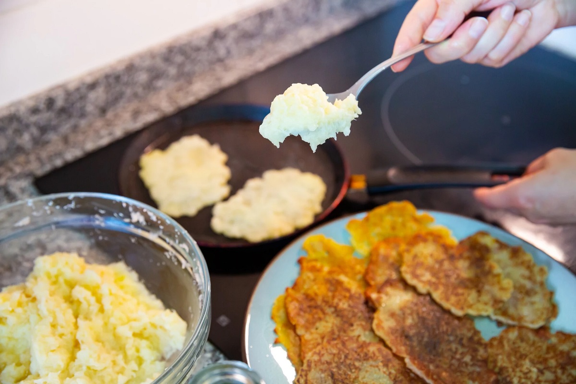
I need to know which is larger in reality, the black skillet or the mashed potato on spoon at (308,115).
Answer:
the black skillet
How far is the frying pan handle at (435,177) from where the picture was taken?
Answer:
23.0 in
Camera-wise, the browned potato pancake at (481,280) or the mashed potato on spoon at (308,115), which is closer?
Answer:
the mashed potato on spoon
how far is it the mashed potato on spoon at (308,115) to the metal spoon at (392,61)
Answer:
3.3 in
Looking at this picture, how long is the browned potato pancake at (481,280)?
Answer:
4.8 in
